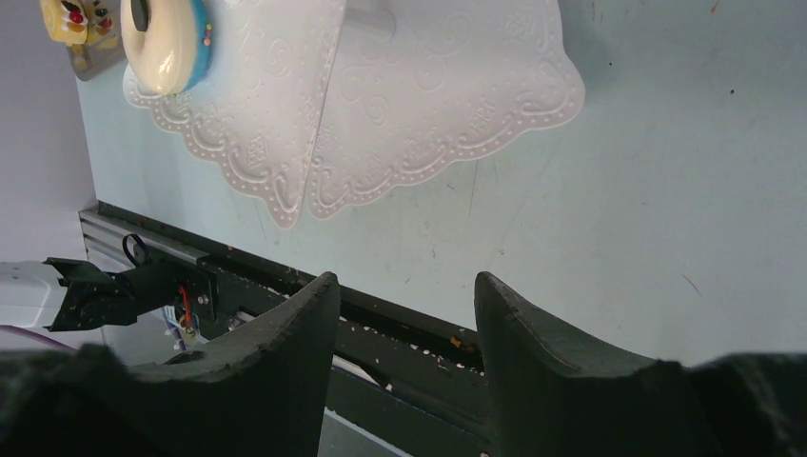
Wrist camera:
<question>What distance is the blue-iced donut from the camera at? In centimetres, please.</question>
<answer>21.2 centimeters.</answer>
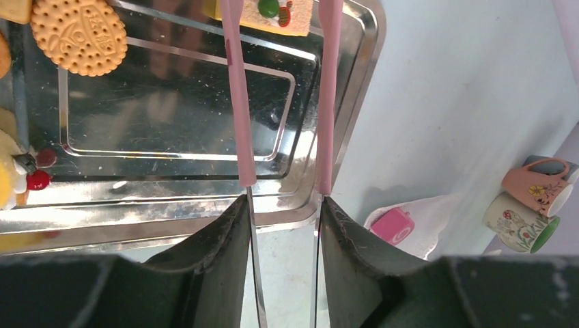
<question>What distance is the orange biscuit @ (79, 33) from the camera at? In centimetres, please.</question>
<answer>17.6 centimeters.</answer>
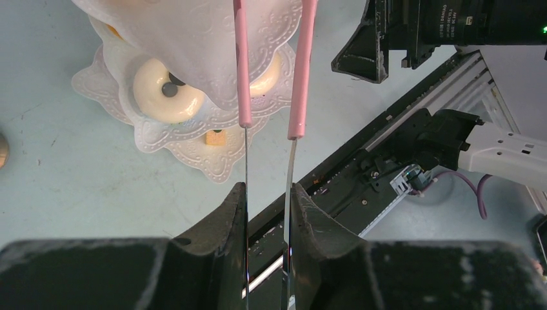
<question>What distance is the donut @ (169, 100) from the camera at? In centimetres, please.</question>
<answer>27.7 centimeters.</answer>
